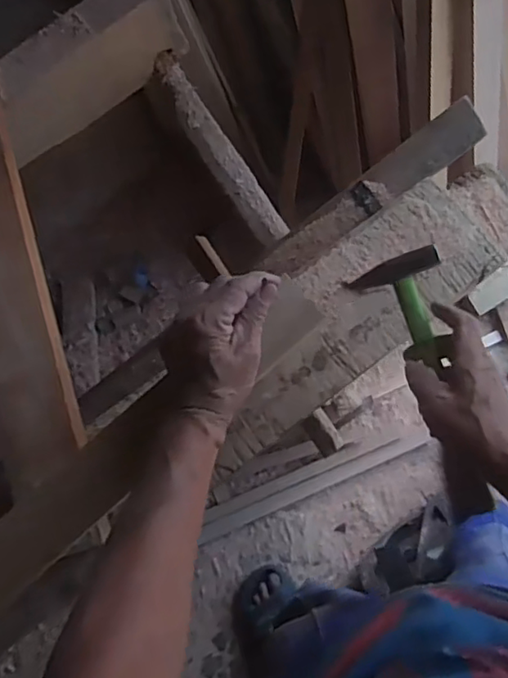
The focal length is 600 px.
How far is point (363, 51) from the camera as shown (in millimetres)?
936

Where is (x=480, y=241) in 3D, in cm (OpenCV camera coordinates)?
(26.1, -11.3, 65.9)

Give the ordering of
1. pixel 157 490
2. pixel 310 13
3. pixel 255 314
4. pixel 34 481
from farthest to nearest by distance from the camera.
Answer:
pixel 310 13 → pixel 34 481 → pixel 255 314 → pixel 157 490

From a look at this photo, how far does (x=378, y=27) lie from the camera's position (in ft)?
2.923

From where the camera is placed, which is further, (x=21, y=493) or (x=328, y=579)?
(x=328, y=579)

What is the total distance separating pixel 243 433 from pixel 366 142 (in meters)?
0.702

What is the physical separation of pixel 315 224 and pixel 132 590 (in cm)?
49.8

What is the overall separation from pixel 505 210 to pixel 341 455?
28.83 inches

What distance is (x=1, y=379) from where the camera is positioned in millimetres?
663

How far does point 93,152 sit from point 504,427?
1.130 metres

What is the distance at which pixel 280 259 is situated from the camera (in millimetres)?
782

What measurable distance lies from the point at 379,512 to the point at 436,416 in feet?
2.839

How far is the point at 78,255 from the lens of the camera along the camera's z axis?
1.395 meters

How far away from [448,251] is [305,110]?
50.1cm

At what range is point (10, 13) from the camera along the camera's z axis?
2.903 ft

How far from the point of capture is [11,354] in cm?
66.8

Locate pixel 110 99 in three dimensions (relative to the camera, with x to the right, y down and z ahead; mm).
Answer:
(-203, -342, 831)

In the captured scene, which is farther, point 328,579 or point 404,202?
point 328,579

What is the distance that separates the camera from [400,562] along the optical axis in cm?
114.1

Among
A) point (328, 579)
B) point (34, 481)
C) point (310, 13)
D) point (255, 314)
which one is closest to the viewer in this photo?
point (255, 314)

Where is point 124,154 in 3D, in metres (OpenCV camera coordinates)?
(-0.294, -0.428, 1.355)

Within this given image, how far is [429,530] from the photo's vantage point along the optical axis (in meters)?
1.129

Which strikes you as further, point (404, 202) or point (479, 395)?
point (404, 202)
